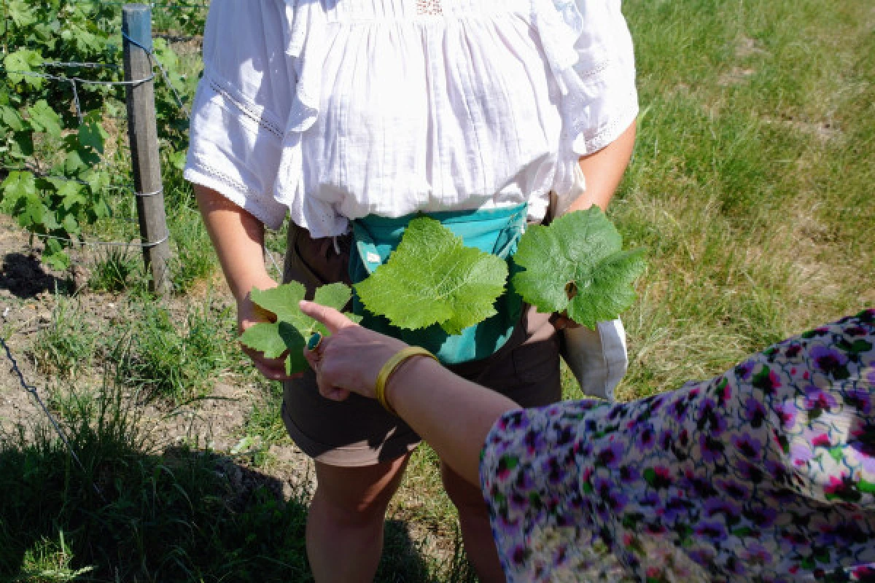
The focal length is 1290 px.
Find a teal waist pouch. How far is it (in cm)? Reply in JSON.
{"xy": [473, 235], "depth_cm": 163.5}
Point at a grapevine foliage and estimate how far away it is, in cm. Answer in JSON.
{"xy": [434, 281], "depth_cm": 160.6}
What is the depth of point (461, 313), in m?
1.59
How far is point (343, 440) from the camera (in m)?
1.72
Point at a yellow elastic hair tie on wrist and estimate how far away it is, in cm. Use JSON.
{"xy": [391, 369], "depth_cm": 142.2}
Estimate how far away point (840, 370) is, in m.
1.13
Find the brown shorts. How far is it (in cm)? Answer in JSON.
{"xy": [367, 416], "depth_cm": 172.1}
